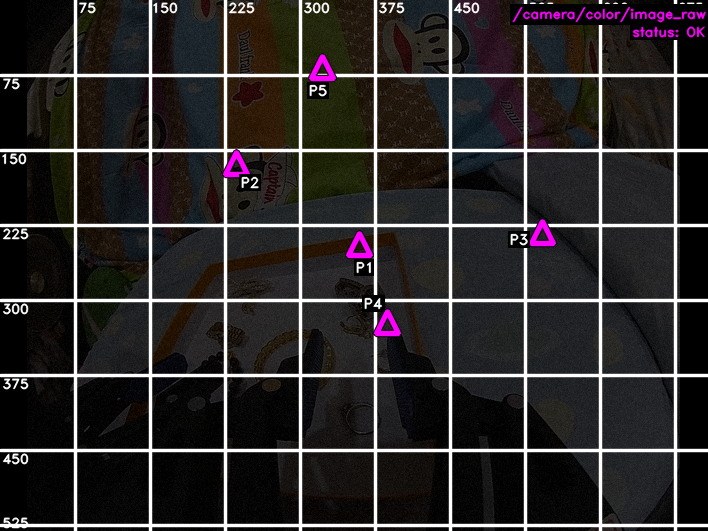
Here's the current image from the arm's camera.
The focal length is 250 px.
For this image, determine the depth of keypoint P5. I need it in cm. 37.4
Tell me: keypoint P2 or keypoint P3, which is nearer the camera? keypoint P3
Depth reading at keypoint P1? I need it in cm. 23.6
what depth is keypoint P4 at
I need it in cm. 18.6
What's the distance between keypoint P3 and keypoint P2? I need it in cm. 50.5
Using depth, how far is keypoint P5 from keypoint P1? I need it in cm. 41.6
